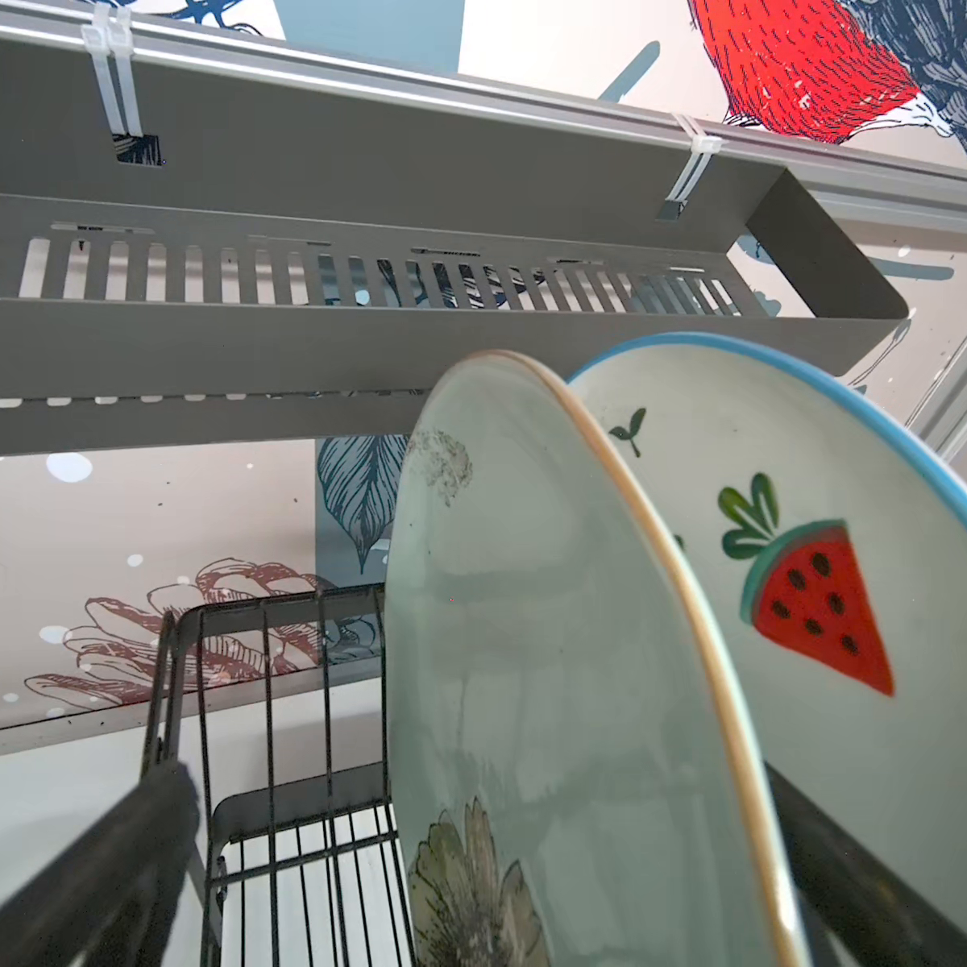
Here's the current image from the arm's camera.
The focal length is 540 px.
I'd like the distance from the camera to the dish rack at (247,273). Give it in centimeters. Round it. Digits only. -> 24
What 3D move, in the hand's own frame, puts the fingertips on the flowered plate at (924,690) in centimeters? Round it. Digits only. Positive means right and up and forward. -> (9, 1, 1)
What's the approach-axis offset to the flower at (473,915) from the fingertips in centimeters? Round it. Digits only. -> 3
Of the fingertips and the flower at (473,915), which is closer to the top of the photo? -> the fingertips
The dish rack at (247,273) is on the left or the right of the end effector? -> left
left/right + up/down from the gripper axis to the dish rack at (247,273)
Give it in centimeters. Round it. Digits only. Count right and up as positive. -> (-9, 5)
